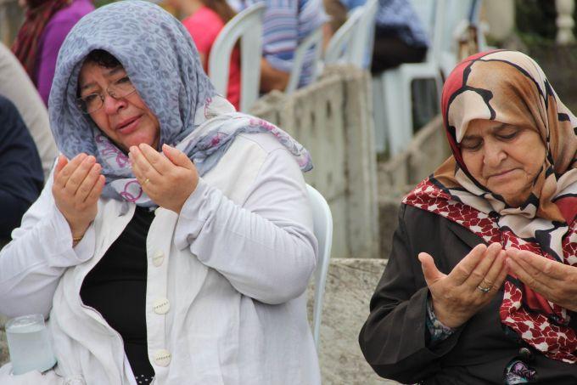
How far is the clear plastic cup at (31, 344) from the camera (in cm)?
564.5
